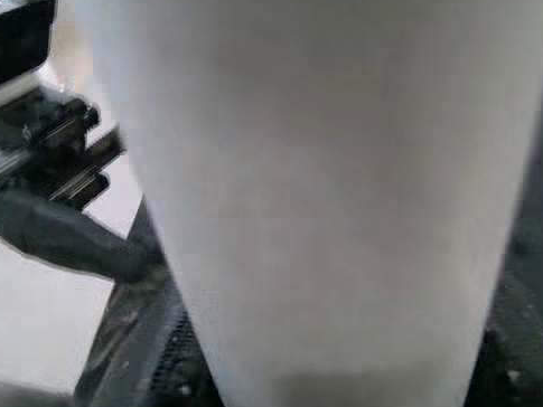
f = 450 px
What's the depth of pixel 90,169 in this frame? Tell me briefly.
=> Roughly 234 millimeters from the viewpoint.
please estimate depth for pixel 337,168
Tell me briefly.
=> About 45 millimeters from the camera.
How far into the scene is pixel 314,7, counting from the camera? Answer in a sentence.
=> Its depth is about 37 millimeters.
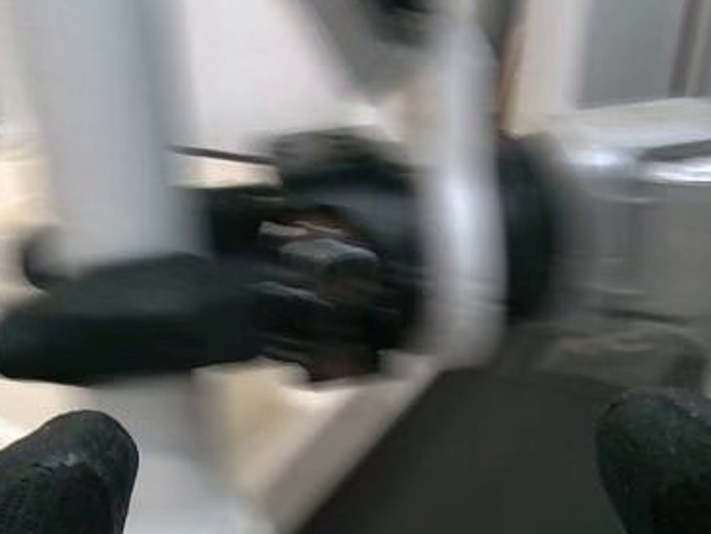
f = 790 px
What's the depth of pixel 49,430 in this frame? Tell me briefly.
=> Roughly 86 millimeters from the viewpoint.
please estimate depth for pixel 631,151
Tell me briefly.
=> About 194 millimeters from the camera.
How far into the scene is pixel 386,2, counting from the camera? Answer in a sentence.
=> Its depth is about 167 millimeters.
